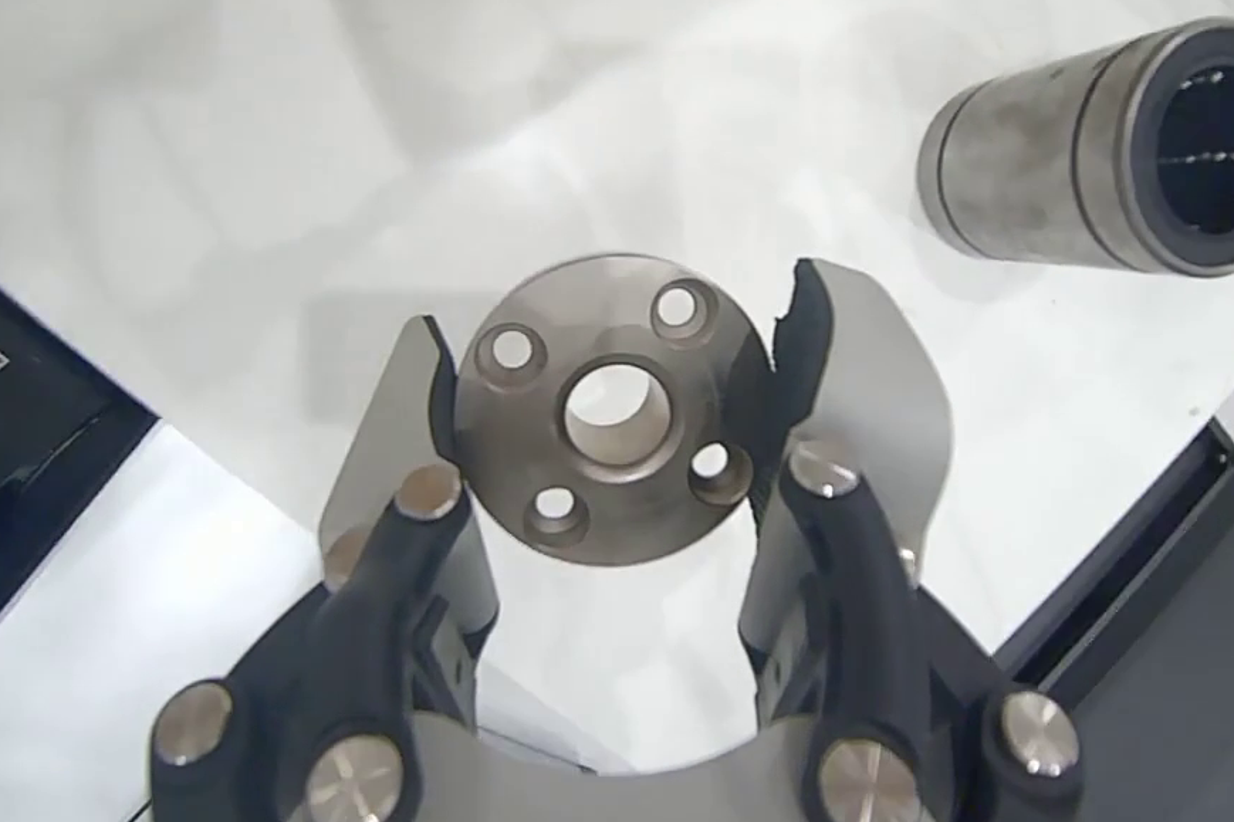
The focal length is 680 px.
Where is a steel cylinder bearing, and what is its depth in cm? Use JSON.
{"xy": [1104, 148], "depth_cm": 13.2}
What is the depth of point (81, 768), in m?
0.43
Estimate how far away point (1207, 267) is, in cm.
13.2
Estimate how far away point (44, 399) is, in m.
0.47
